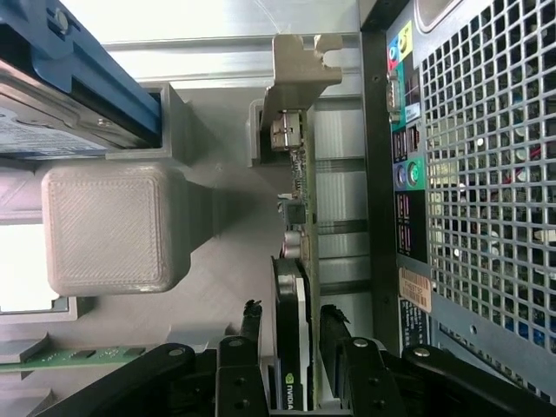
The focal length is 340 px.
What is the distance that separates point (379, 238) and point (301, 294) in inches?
3.42

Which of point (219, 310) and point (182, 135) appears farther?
point (219, 310)

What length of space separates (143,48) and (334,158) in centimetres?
13.8

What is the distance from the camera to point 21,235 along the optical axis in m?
0.190

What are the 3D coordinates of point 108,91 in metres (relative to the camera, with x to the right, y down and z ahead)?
(-0.058, -0.041, 0.116)

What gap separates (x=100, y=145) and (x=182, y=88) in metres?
0.072

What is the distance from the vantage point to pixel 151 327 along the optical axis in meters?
0.211

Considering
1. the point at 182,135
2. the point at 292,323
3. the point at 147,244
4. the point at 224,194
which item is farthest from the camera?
the point at 224,194

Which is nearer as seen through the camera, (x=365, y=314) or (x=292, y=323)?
(x=292, y=323)

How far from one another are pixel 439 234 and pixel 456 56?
76 mm

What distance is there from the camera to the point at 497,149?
4.53 inches

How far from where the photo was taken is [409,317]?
0.206m

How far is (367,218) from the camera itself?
209 millimetres

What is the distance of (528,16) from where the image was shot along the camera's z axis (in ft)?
0.324

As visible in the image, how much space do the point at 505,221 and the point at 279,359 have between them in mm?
98

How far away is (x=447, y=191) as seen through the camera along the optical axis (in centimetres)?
14.8

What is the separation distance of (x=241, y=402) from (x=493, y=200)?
0.349 ft

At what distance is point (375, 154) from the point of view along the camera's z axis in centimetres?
20.2

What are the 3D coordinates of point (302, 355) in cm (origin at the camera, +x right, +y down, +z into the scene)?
(1.0, 5.8, 13.9)

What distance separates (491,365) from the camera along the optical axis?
0.128 metres

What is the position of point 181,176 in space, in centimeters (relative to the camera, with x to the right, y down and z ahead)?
(-2.3, -0.9, 8.2)

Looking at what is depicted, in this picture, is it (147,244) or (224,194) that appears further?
(224,194)

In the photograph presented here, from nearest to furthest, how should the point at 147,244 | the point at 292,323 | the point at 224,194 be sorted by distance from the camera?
the point at 147,244 → the point at 292,323 → the point at 224,194
